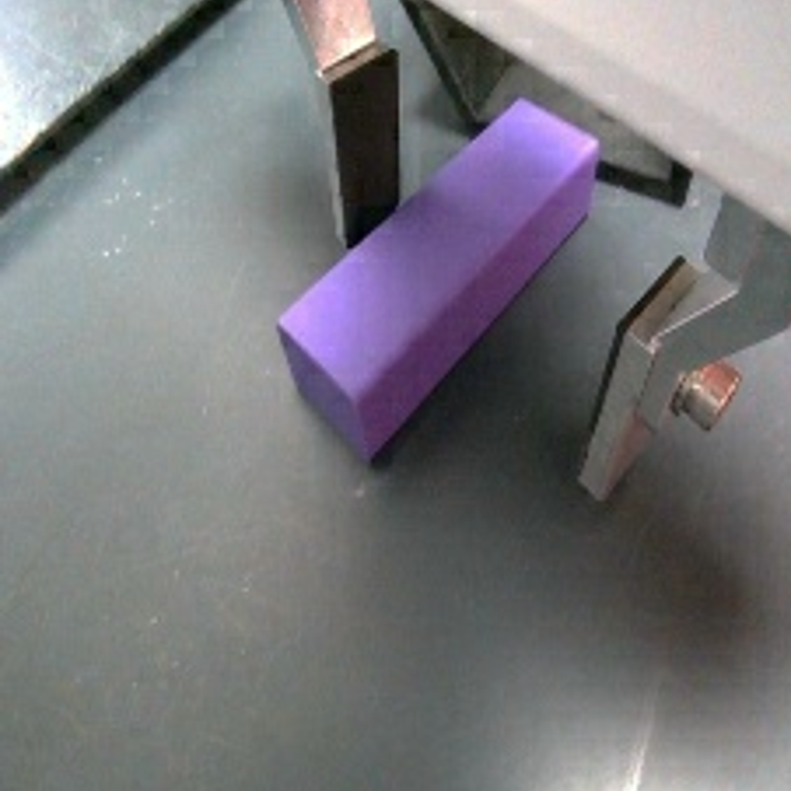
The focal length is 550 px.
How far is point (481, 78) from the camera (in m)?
0.20
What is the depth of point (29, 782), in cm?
11.2
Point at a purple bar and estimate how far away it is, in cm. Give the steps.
Location: (383, 327)
Edges: (313, 399), (580, 131)
Size in the image = √((580 - 313)² + (399 - 131)²) = 378 px
True size ≈ 10.2 cm
Distance = focal length · true size / size in the image = 550 · 10.2 / 378 = 14.8 cm
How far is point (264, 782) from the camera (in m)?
0.11
